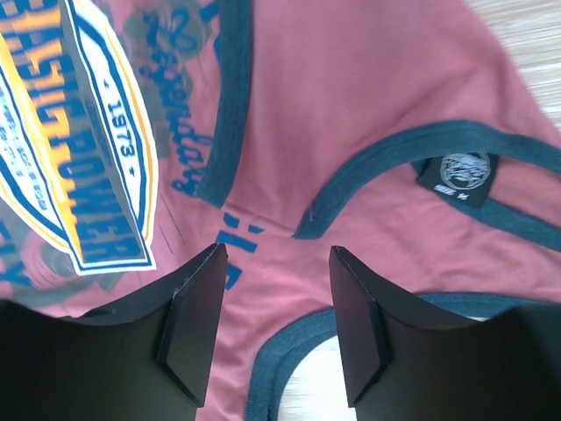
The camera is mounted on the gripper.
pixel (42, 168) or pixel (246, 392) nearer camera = pixel (42, 168)
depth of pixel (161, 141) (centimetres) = 20.8
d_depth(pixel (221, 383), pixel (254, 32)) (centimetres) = 8.0
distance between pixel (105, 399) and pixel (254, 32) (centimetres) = 18.0
